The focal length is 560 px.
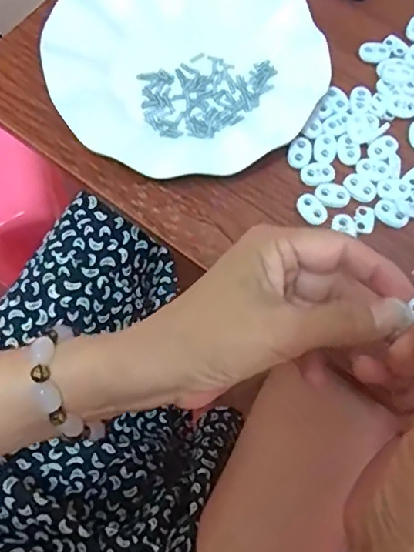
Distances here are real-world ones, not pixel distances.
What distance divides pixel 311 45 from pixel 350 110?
5.3 centimetres

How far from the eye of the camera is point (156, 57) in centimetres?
40.4

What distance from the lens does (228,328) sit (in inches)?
9.75

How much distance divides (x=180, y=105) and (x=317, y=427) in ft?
0.758

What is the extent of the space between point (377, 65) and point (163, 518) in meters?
0.373

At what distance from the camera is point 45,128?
1.284 feet

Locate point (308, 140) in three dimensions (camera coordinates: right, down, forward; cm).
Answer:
(7.0, -9.3, 38.0)

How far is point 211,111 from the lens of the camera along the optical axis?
38.8cm

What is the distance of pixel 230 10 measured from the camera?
16.02 inches

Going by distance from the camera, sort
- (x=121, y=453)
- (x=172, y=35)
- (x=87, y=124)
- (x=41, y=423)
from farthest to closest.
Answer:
(x=121, y=453), (x=172, y=35), (x=87, y=124), (x=41, y=423)

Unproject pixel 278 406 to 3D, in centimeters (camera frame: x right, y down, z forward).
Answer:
(4.5, 8.2, 35.7)

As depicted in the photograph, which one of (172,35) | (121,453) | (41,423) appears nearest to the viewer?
(41,423)

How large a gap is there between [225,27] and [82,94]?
4.63 inches

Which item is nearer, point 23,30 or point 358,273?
point 358,273

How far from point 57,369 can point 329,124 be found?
0.806 feet

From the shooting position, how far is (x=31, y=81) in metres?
0.395

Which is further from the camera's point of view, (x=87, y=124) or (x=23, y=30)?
(x=23, y=30)

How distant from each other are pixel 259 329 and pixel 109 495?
0.292 metres

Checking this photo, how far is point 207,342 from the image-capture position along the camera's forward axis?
248mm

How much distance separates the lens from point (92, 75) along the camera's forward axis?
0.387m

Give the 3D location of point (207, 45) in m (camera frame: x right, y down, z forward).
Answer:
(0.001, -0.169, 0.405)

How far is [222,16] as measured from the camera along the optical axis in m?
0.407

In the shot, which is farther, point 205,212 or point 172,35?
point 172,35
